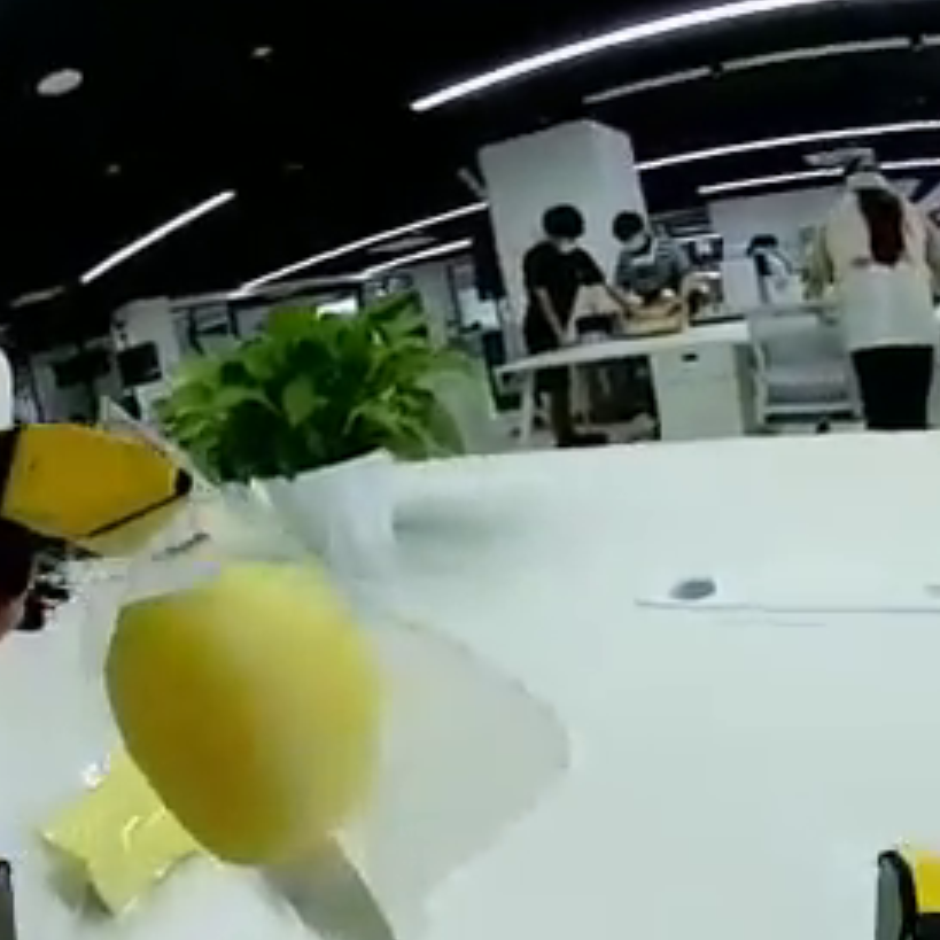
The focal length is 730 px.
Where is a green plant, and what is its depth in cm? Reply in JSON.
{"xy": [318, 390], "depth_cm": 77.6}
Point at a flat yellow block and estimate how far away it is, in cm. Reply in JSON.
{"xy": [122, 845], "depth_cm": 34.7}
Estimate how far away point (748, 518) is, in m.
0.726
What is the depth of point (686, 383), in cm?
306.5
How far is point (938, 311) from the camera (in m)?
2.328
